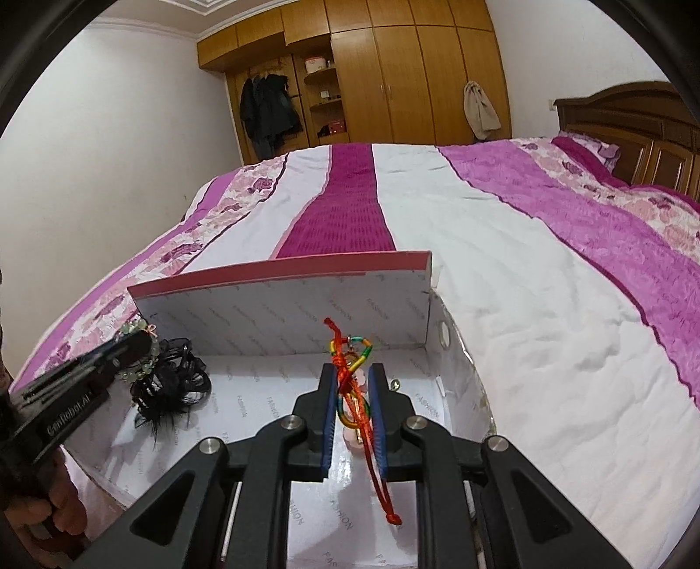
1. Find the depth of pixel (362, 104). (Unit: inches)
That's 74 inches.
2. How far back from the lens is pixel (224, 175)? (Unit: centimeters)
108 centimeters from the camera.
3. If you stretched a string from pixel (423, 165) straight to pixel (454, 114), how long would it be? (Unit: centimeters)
Straight line: 166 centimeters.
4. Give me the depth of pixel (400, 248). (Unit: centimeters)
Roughly 34 centimeters.
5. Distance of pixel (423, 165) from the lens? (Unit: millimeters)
The depth is 850 millimeters.
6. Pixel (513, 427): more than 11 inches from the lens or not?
No
